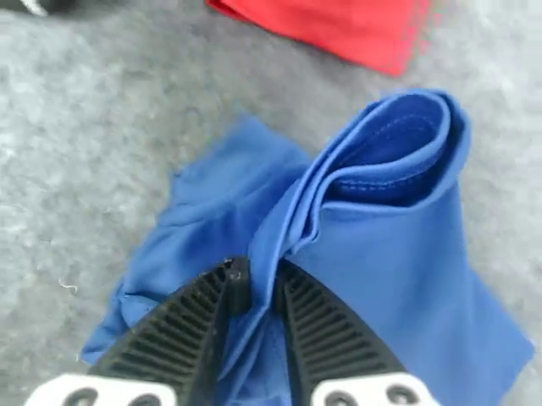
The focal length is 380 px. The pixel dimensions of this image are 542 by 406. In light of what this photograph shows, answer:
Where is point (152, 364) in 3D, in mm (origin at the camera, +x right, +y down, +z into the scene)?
(-27, 35, 82)

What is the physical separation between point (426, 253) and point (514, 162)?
73 millimetres

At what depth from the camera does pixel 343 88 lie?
180 millimetres

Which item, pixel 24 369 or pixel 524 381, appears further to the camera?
pixel 524 381

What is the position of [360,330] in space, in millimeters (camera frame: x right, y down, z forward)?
(20, 31, 94)

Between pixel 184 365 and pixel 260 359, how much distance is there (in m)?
0.054

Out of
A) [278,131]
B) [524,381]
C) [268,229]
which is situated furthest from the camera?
[524,381]

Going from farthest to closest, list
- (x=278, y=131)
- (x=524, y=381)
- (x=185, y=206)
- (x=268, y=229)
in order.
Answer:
(x=524, y=381)
(x=278, y=131)
(x=185, y=206)
(x=268, y=229)

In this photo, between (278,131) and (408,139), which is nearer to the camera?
(408,139)

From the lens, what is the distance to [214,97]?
0.173 metres

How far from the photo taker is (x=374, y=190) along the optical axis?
0.142m

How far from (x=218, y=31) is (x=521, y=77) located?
151 mm

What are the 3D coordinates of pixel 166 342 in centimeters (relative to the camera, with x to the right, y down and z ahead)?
(-2.6, 3.2, 8.8)

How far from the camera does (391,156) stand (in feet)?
0.466

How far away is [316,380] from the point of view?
8.1 centimetres

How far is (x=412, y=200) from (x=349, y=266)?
4.0cm

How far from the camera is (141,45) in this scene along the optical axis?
16.8 cm

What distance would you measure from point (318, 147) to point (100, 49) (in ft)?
0.346

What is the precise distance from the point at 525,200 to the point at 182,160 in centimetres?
17.2

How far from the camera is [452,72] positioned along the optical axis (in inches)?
7.37

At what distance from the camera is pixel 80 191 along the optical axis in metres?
0.168

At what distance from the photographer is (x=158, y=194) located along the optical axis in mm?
172
